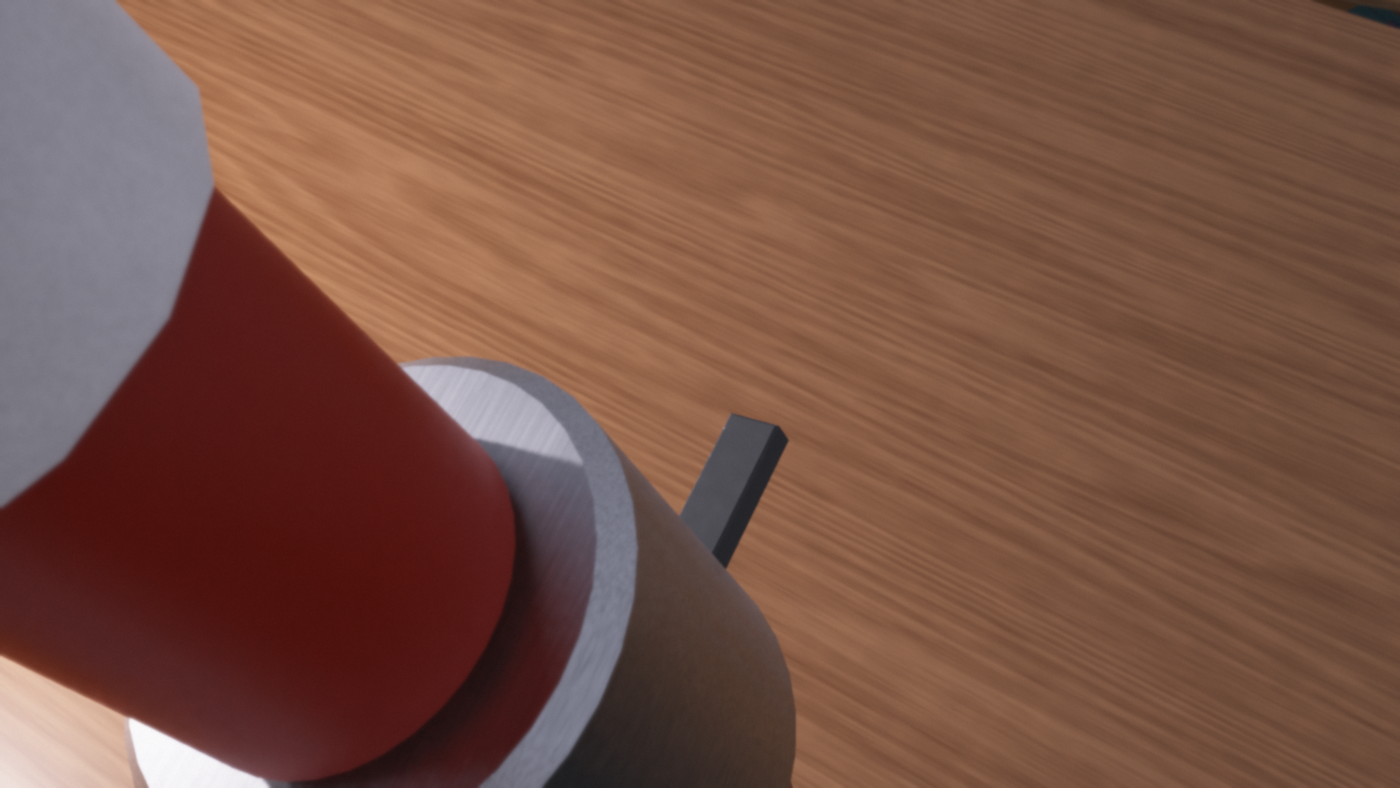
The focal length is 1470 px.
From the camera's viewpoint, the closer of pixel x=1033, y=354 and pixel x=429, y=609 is pixel x=429, y=609.
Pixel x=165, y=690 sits 13.8 cm from the camera.
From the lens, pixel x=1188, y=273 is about 60.2 cm away.
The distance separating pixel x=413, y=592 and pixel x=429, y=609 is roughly 0.4 cm.
